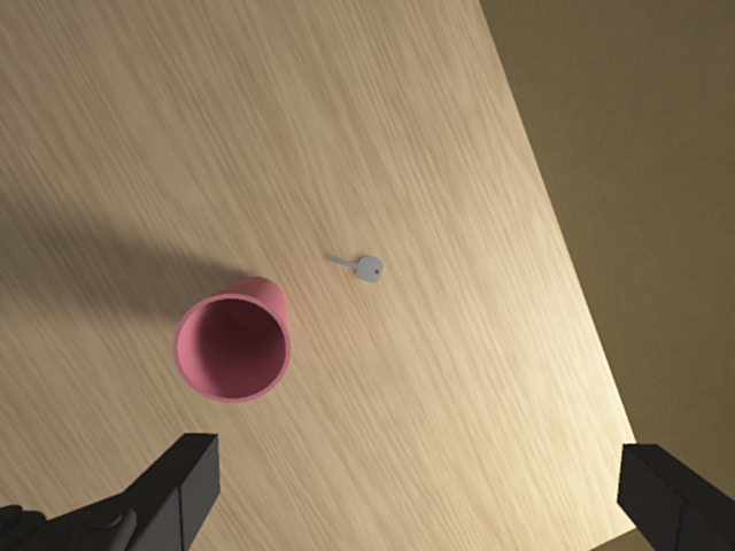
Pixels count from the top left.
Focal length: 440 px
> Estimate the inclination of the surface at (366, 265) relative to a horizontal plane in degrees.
About 1°.
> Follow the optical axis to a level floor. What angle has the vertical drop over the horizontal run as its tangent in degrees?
About 77°.
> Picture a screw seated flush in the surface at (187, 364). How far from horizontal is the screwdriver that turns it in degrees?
About 6°.
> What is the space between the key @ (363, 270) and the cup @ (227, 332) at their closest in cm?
About 5 cm.
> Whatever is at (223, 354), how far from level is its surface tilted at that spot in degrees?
About 84°.
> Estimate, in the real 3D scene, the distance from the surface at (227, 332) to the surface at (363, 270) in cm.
About 13 cm.
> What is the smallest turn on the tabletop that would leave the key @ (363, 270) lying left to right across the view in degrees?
About 17°.
